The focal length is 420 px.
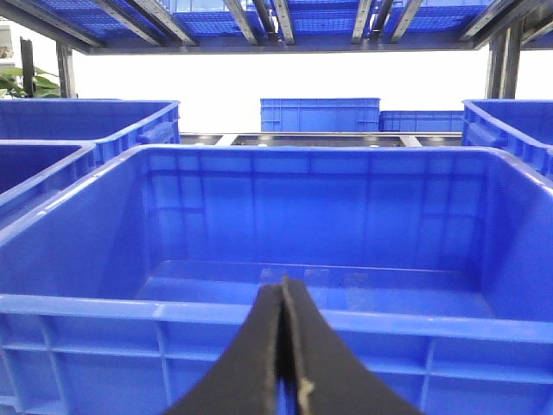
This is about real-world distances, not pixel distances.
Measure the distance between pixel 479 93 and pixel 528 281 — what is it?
76.75 inches

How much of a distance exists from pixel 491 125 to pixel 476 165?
0.181 metres

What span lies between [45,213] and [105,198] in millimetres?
91

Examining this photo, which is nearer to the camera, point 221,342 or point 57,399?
point 221,342

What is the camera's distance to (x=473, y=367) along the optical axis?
21.5 cm

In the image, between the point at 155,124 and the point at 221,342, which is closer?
the point at 221,342

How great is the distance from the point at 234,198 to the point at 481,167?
28.8 centimetres

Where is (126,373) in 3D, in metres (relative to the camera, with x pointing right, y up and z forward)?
(-0.082, -0.098, 0.240)

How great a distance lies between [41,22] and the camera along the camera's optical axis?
1780 mm

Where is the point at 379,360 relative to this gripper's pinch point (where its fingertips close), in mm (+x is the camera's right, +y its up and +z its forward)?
(51, -52, 103)

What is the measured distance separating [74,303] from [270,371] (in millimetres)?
192

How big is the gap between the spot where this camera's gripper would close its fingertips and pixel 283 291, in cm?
1.4

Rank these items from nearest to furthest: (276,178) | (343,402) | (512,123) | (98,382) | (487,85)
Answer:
(343,402), (98,382), (276,178), (512,123), (487,85)

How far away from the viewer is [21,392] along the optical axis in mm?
250

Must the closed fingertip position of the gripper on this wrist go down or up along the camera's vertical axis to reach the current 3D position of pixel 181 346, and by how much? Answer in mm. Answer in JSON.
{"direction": "down", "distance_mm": 48}

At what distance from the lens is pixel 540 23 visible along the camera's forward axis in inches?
67.76

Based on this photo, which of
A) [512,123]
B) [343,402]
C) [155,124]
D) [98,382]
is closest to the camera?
[343,402]

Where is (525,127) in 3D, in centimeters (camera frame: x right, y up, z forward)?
(45.9, 12.8, 78.3)

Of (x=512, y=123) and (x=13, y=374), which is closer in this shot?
(x=13, y=374)

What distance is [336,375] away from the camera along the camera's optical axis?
71 millimetres

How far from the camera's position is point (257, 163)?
0.508 metres

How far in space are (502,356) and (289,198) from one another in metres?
0.331

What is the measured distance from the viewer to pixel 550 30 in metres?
1.748

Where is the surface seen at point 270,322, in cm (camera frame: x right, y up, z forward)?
(-0.1, -2.6, 9.0)

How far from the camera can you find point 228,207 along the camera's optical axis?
0.533 m

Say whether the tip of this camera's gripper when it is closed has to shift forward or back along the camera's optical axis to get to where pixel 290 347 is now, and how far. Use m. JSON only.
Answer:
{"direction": "back", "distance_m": 0.030}

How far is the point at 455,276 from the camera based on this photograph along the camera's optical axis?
52.4 centimetres
